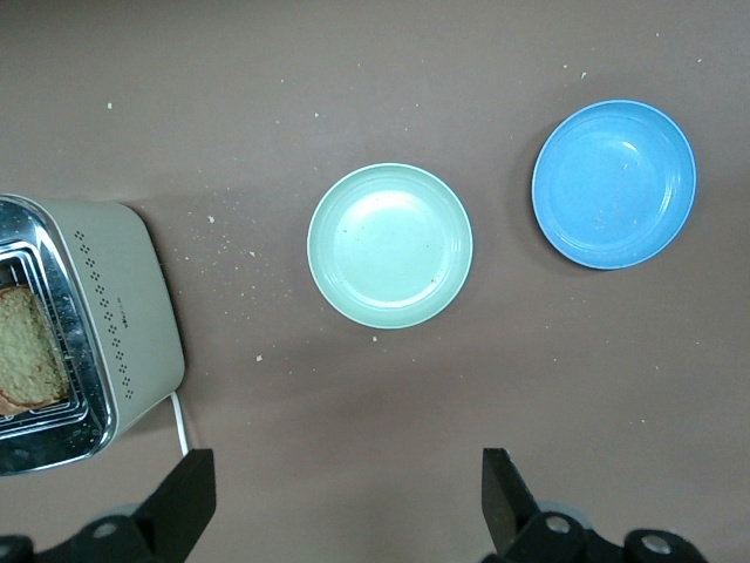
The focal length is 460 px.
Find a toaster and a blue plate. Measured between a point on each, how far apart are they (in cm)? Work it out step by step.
Toaster: pixel (84, 255), depth ~ 41.7 cm
Blue plate: pixel (613, 184), depth ~ 55.0 cm
Difference in the image plane ~ 56.7 cm
Depth difference = 55.0 - 41.7 = 13.3 cm
Straight-line distance = sqrt(difference in the image plane**2 + depth difference**2) = sqrt(56.7**2 + 13.3**2) = 58.2 cm
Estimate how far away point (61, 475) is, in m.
0.602
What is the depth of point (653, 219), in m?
0.555
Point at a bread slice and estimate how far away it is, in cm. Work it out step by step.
Location: (32, 380)
Opposite edges: (33, 294), (33, 407)
Apparent size = 407 - 294 = 113 px
Real size ~ 9.7 cm
Distance = focal length * real size / apparent size = 460 * 9.7 / 113 = 39.5 cm
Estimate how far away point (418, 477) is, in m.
0.610
